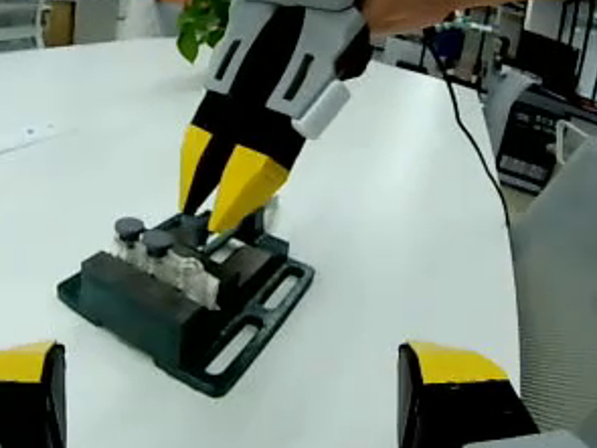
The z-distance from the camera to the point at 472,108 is 122.2 cm.
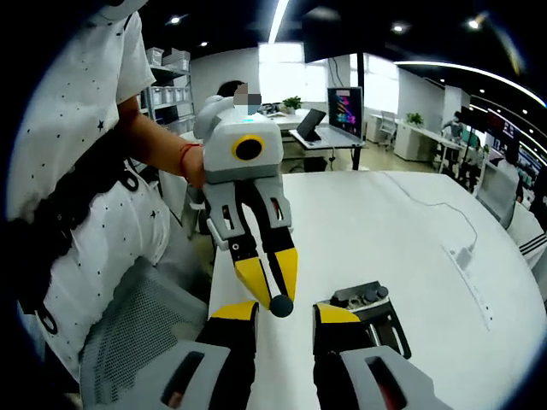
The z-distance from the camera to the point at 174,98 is 168.5 cm.
